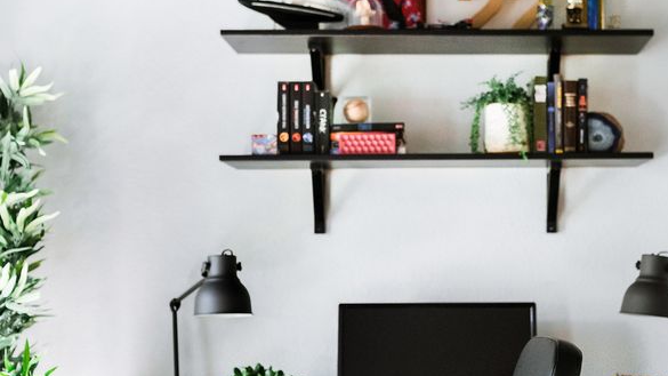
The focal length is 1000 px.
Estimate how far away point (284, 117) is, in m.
3.014
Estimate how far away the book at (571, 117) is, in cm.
301.4
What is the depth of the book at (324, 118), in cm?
301.8
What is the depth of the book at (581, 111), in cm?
302.9
